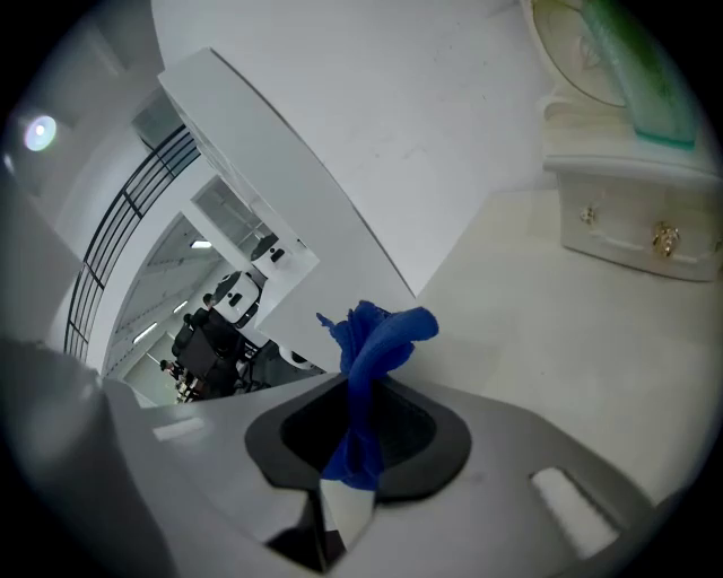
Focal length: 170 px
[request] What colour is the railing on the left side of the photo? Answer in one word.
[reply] Black
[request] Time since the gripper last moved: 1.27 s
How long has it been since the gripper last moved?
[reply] It has been 1.27 seconds since the gripper last moved.
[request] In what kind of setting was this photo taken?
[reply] It was taken indoors, in a bright space with white walls and a railing on an upper level.
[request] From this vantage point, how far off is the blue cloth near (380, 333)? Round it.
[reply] Around 4 inches
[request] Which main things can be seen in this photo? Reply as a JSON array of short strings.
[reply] ["gripper", "crumpled cloth", "white furniture with ornate handles", "translucent green object", "black railing", "ceiling lights", "white wall"]
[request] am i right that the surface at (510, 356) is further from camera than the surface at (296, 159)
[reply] Nope
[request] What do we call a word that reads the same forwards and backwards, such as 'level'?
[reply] A word that reads the same in both directions is called a palindrome.
